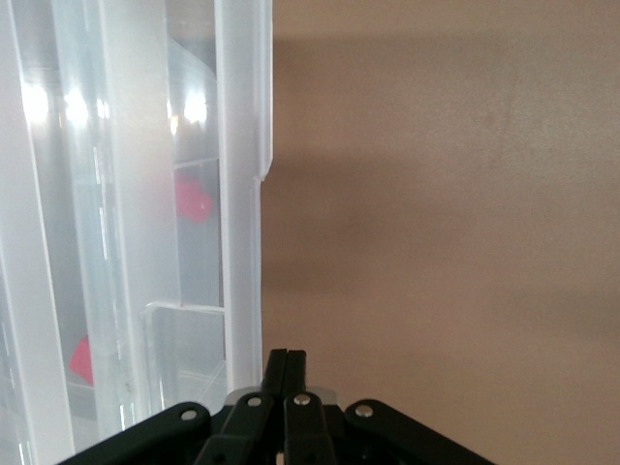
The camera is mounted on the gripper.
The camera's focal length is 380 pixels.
(1) Find the real distance, not the image one, between the surface at (135,22) and the surface at (532,64). No need to be exact. Tell me briefly.
Solution: Roughly 10 inches.
(2) Find the real distance, not the image one, between the surface at (604,232) and the surface at (550,57). No need to be exact. Tell me briefly.
Solution: Roughly 5 inches.
(3) Find the real distance, not the image one, between the surface at (458,129) and the surface at (304,183). No need to be exact. Tell me briefly.
Solution: Roughly 5 inches.
(4) Need to know how much deeper the surface at (304,183) is than the surface at (135,22). No need to be exact. Answer in a sentence.
Solution: It's 3 inches deeper.
(5) What's the depth of the surface at (550,57) in this frame? No need to be exact. Answer in a sentence.
Solution: It's about 10 inches away.
(6) Estimate the distance from the camera to the surface at (604,232). No need to be exact. Answer in a sentence.
Solution: It's about 10 inches away.
